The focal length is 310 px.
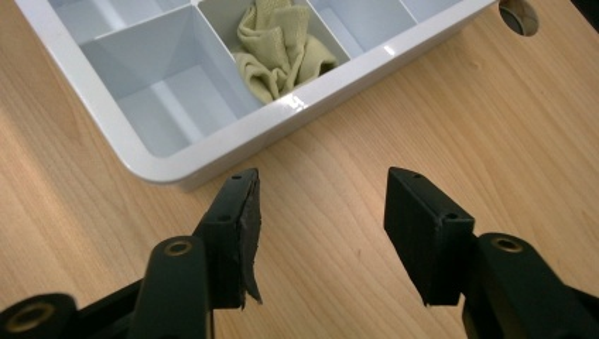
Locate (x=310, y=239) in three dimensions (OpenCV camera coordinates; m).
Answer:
(0.008, 0.045, 0.201)

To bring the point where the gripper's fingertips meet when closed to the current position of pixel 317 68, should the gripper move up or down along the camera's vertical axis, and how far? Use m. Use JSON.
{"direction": "up", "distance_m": 0.066}

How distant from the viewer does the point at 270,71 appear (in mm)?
182

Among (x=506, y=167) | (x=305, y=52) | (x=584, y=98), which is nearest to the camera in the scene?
(x=305, y=52)

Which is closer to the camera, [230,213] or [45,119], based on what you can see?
[230,213]

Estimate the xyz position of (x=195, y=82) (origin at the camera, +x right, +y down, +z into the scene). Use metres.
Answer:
(-0.070, -0.060, 0.208)

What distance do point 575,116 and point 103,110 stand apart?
15.15 inches

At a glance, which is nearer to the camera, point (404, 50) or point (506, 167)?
point (404, 50)

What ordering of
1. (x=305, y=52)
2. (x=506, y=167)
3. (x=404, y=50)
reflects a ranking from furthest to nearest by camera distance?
(x=506, y=167) → (x=305, y=52) → (x=404, y=50)

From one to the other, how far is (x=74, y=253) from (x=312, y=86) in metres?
0.16

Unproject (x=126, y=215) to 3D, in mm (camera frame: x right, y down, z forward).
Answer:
(-100, 26, 177)

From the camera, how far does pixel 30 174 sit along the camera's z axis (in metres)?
0.17

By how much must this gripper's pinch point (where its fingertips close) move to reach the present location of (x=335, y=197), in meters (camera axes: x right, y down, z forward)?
(0.017, 0.010, 0.100)

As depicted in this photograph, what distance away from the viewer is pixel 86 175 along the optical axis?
0.18m

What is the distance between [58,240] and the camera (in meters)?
0.17

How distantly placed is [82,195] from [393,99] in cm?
22.3

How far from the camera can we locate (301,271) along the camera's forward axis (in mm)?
194

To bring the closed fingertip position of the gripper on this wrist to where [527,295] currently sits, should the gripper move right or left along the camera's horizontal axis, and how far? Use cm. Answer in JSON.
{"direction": "right", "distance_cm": 3.0}

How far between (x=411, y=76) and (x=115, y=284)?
0.26 metres

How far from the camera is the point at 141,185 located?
0.601ft

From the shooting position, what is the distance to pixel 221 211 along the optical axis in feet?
0.25

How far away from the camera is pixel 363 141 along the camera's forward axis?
0.749ft

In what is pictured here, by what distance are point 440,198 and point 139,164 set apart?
101 millimetres

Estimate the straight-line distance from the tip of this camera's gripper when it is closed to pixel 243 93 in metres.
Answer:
0.09

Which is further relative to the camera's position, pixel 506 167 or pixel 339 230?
pixel 506 167

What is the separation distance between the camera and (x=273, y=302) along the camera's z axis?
0.609ft

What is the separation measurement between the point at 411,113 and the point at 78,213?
0.24 meters
